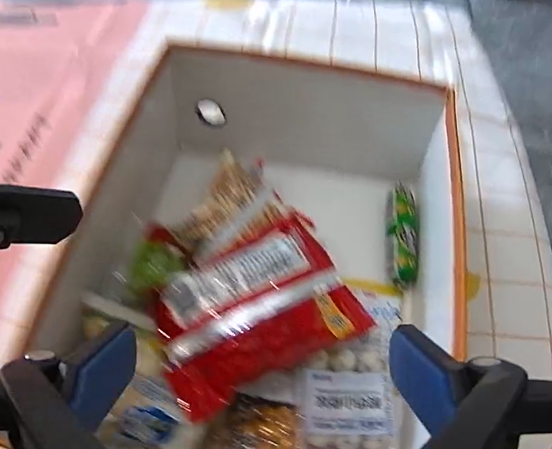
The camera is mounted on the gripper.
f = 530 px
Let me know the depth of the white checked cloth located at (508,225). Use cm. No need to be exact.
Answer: 41 cm.
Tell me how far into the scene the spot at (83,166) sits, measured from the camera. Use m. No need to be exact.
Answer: 0.42 m.
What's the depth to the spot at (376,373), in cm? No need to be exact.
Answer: 30 cm.
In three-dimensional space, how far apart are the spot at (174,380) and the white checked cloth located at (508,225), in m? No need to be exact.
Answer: 0.29 m.
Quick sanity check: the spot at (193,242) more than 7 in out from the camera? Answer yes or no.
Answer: Yes.
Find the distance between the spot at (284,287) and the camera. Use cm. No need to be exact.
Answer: 30 cm.
